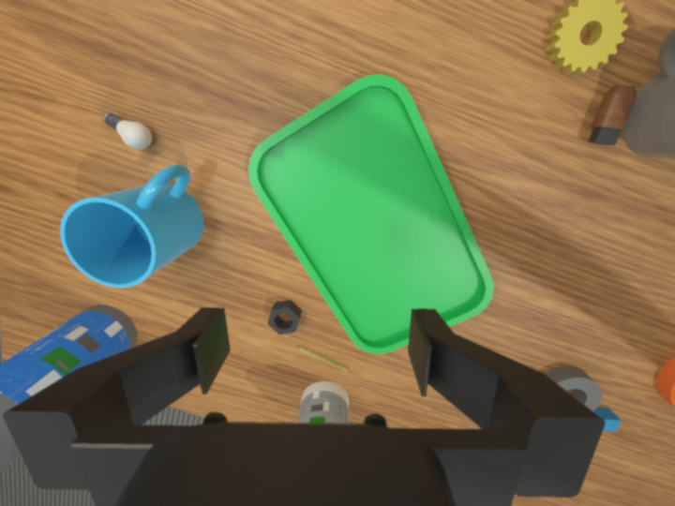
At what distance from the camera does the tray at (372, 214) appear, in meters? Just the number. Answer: 0.303
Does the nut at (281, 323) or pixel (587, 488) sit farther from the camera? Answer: pixel (587, 488)
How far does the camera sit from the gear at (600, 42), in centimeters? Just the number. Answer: 24.0
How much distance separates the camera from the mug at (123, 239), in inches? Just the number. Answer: 11.6
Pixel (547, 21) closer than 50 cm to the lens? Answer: yep
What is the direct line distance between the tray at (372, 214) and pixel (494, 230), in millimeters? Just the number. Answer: 122
